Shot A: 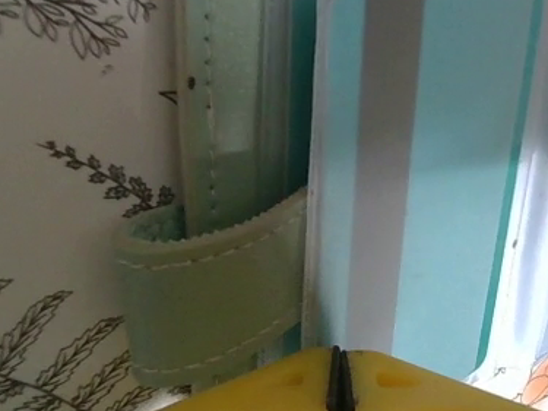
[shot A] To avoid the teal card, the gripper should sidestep left.
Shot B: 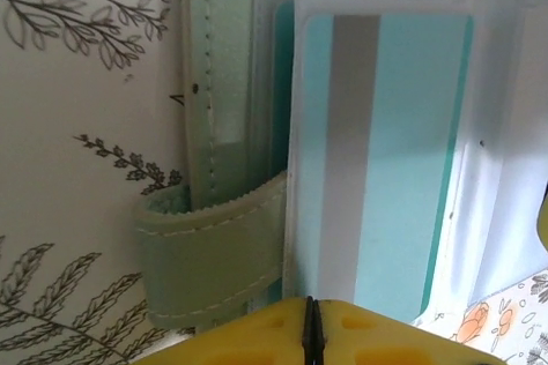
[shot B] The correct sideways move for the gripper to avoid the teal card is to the left.
